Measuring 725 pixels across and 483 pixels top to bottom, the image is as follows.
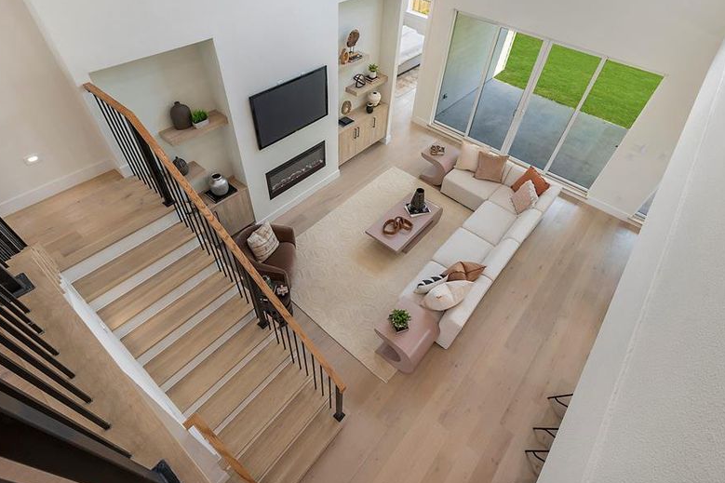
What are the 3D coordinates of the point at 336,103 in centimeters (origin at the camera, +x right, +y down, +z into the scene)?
(-36, -196, 545)

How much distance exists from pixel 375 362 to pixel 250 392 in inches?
61.8

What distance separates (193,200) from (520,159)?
5856 mm

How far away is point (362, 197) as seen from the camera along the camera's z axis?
6.17 metres

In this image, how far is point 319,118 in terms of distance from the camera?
5.27 metres

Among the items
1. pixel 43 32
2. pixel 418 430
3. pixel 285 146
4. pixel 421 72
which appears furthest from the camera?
pixel 421 72

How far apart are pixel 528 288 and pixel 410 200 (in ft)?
6.69

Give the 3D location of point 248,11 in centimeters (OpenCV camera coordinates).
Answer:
(-110, -223, 372)

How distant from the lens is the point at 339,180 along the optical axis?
6.46 meters

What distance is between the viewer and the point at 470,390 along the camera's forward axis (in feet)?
13.9

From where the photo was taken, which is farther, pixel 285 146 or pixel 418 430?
pixel 285 146

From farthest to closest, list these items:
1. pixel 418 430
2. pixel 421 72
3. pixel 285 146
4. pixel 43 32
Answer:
pixel 421 72 → pixel 285 146 → pixel 418 430 → pixel 43 32

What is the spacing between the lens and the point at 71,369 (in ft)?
6.47

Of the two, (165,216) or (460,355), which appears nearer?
(165,216)

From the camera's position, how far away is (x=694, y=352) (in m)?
0.77

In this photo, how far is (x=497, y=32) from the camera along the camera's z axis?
611 cm

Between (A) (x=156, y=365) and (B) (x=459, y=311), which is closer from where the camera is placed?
(A) (x=156, y=365)

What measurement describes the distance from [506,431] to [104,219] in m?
4.30

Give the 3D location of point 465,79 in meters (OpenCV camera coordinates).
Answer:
(2.06, -3.22, 7.51)

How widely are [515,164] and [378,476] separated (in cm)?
491

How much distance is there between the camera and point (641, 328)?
1353 mm

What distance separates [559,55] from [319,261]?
1019 cm

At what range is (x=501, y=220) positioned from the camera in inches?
214
